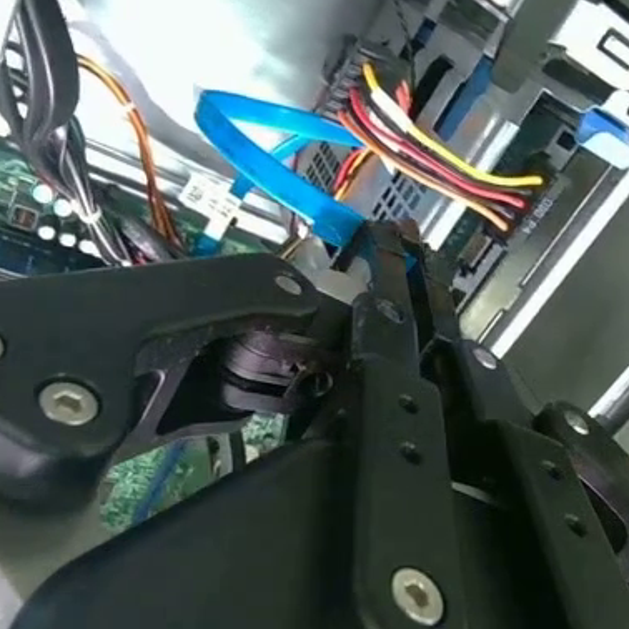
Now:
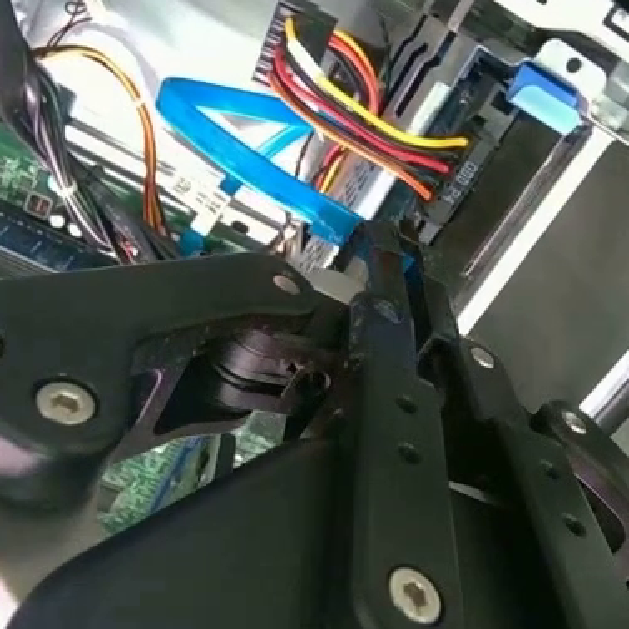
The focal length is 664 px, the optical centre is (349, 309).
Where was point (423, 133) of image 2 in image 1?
[493, 169]
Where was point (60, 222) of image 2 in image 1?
[50, 233]
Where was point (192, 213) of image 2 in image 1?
[204, 220]
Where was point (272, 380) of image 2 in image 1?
on the gripper
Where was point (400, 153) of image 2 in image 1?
[482, 192]
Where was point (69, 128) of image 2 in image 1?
hidden
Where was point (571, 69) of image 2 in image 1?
out of view
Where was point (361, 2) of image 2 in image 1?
out of view
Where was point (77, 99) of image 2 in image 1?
hidden
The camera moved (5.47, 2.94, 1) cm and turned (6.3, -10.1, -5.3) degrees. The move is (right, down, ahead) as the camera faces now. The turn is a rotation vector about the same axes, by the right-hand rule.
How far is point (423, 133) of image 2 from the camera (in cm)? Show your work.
Match in image 1: (493, 169)
Lens distortion: small
Without the rotation = (493, 169) rotated by (-6.3, 10.1, 5.3) degrees = (628, 258)
Parallax in x = 628 − 423 = 205 px
Pixels from centre = 628 − 349 = 279 px
Depth = (focal length × move right − pixels from centre × move ahead) / parallax = (664 × 5.47 − 279 × 1) / 205 = (3632.08 − 279) / 205 = 3353.08 / 205 = 16.4 cm
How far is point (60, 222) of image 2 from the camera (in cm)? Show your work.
Match in image 1: (50, 233)
Lens distortion: small
Without the rotation = (50, 233) rotated by (-6.3, 10.1, 5.3) degrees = (188, 288)
Parallax in x = 188 − 60 = 128 px
Pixels from centre = 188 − 349 = -161 px
Depth = (focal length × move right − pixels from centre × move ahead) / parallax = (664 × 5.47 − (-161) × 1) / 128 = (3632.08 − (-161)) / 128 = 3793.08 / 128 = 29.6 cm
